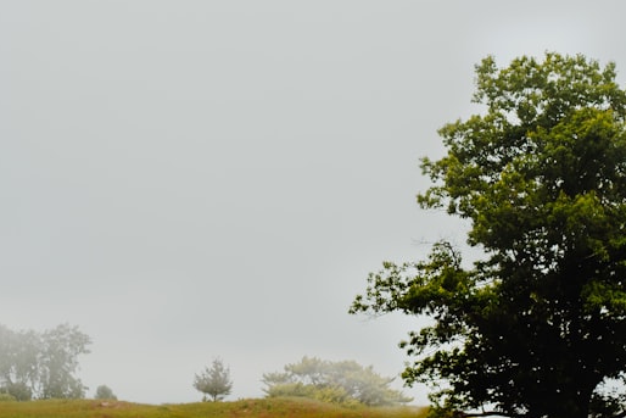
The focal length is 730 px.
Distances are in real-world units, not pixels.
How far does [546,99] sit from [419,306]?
33.3 feet

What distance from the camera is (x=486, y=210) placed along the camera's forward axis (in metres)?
27.0

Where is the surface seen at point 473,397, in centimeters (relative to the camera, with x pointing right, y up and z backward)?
(631, -741, -2875)

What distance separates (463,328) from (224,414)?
2445 cm

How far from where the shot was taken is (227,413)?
48.5 metres

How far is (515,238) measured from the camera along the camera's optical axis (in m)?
27.4

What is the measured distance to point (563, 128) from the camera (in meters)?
27.4

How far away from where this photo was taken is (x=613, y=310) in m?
25.9

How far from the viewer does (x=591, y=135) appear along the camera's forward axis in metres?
27.2

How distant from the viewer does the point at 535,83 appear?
99.2 feet

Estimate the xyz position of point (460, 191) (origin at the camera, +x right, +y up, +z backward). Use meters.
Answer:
(5.91, 0.68, -29.11)

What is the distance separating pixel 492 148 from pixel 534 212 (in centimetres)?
494

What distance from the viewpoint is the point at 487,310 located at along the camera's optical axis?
26135 mm

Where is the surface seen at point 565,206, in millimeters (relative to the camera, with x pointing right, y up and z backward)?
(8852, 85, -25495)

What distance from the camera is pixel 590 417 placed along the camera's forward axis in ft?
103

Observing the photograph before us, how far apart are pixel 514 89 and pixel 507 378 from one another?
11.7 m

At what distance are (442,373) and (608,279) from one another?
24.0ft

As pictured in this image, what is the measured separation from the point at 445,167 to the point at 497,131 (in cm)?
259
